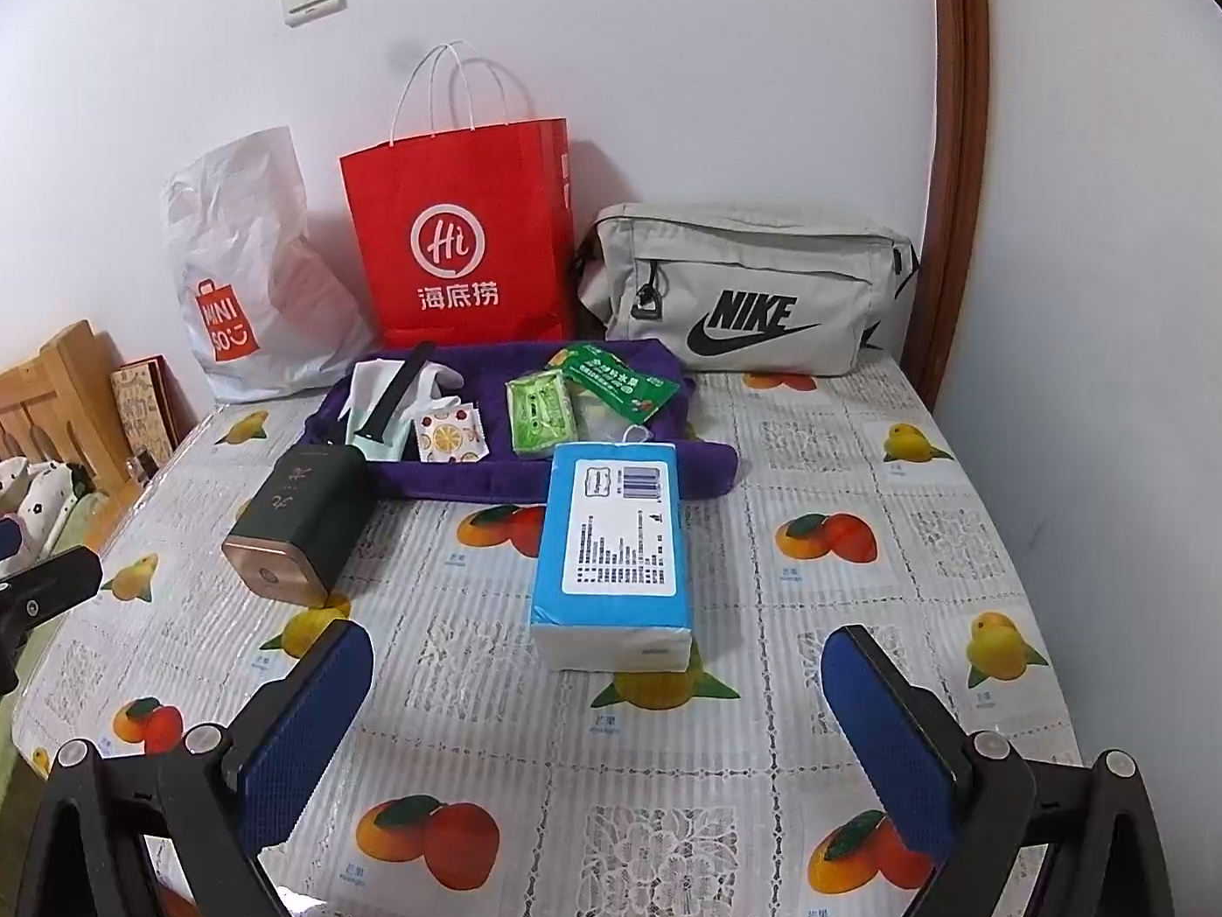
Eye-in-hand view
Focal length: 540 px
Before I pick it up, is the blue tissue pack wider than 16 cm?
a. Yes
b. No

b

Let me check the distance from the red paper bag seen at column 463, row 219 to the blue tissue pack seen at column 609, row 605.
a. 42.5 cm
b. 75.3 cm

a

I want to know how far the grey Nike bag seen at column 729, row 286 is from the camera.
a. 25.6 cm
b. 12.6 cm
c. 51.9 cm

c

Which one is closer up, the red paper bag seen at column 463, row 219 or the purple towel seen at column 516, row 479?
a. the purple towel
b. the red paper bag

a

